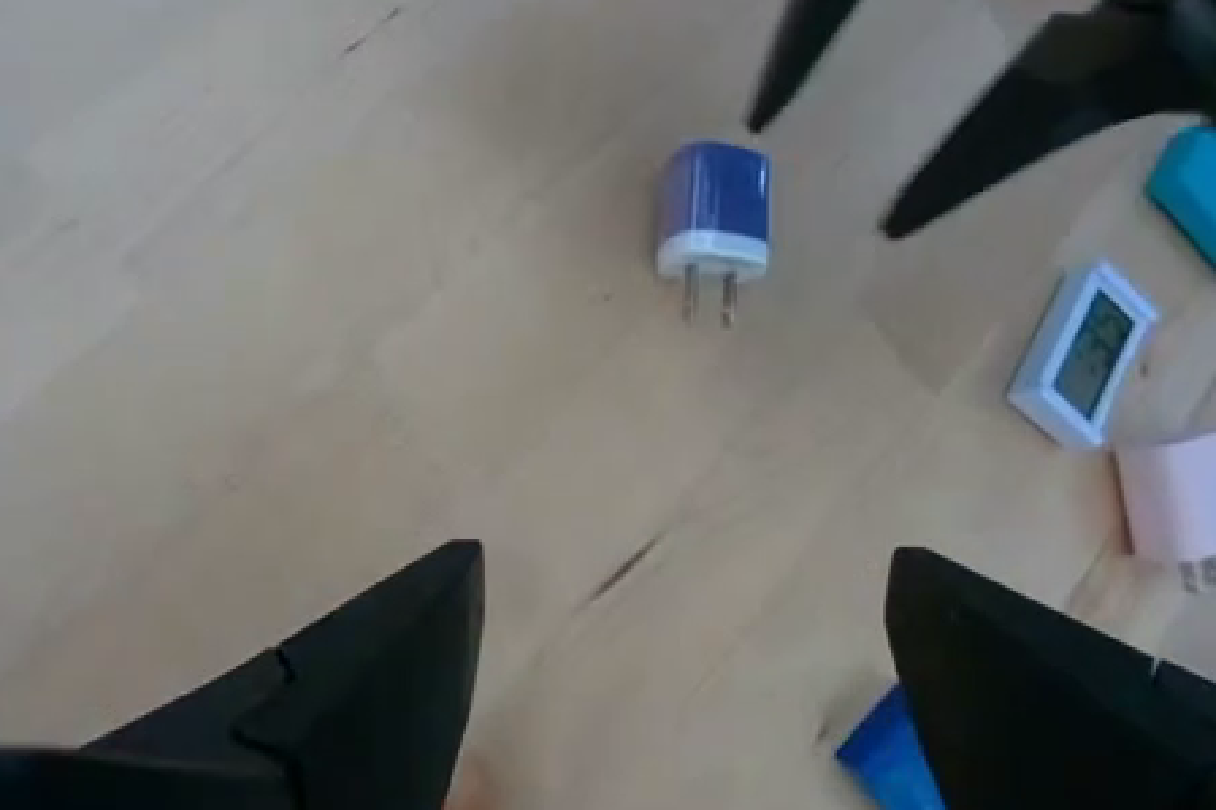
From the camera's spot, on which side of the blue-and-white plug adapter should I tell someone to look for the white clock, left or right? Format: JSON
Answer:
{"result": "right"}
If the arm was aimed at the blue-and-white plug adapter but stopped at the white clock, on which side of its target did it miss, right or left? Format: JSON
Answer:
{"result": "right"}
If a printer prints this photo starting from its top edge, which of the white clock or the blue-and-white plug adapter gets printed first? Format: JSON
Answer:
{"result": "the blue-and-white plug adapter"}
